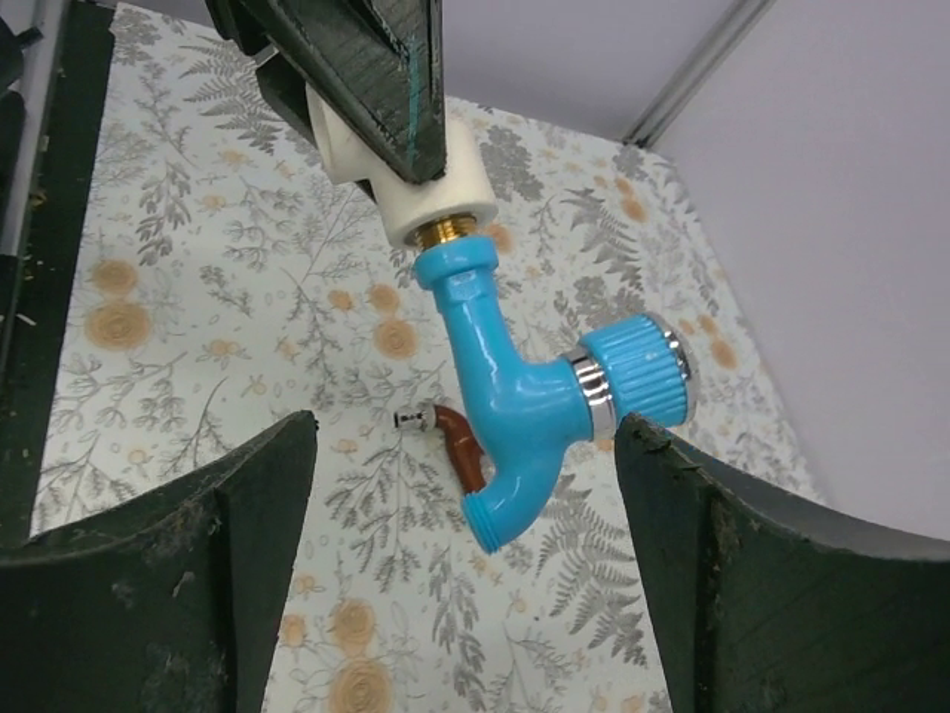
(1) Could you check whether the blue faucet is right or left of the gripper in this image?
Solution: right
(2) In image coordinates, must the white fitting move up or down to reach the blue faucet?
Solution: down
